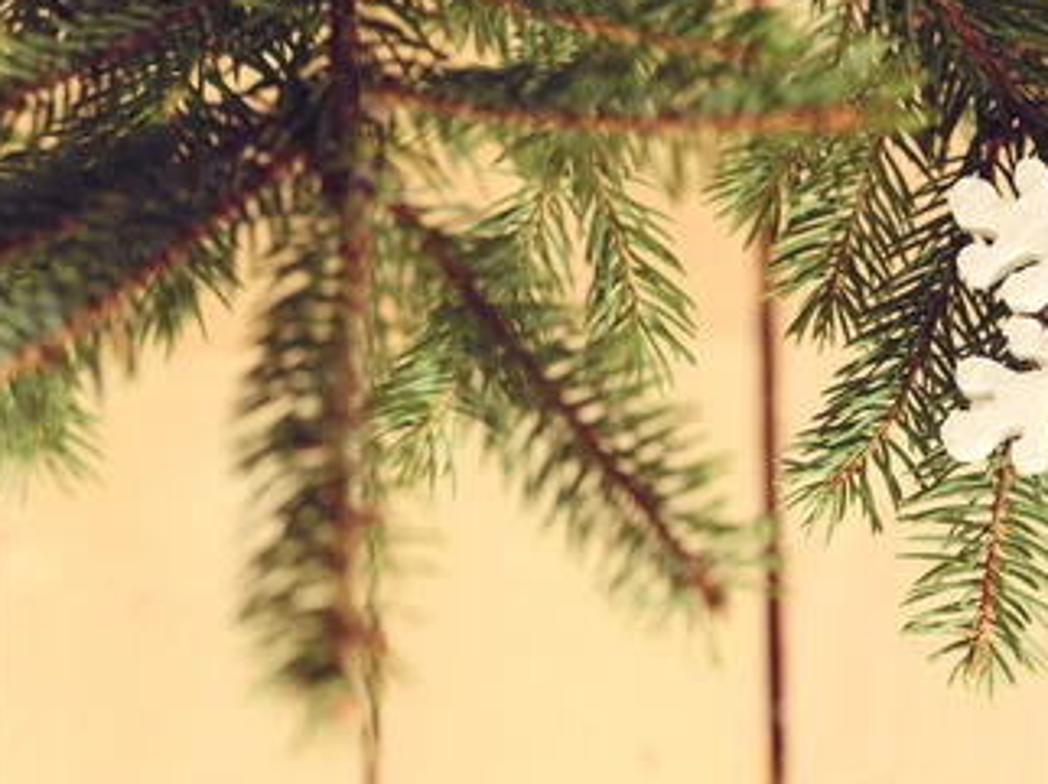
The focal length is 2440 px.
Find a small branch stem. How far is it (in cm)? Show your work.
Pixel: (561, 405)
Endpoints: (398, 203), (720, 606)
Size in pixels = √((720 − 398)² + (606 − 203)²) = 516 px
Actual size ≈ 9.9 cm
Distance = focal length × actual size ÷ size in pixels = 2440 × 9.9 ÷ 516 = 46.8 cm
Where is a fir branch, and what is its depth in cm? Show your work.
Pixel: (532, 112)
Endpoints: (369, 92), (864, 125)
Size in pixels = √((864 − 369)² + (125 − 92)²) = 496 px
Actual size ≈ 9.5 cm
Distance = focal length × actual size ÷ size in pixels = 2440 × 9.5 ÷ 496 = 46.7 cm
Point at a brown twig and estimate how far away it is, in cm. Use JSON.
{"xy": [63, 333], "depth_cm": 43.9}
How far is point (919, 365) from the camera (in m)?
0.537
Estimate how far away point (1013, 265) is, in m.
0.529
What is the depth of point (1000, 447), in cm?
53.9
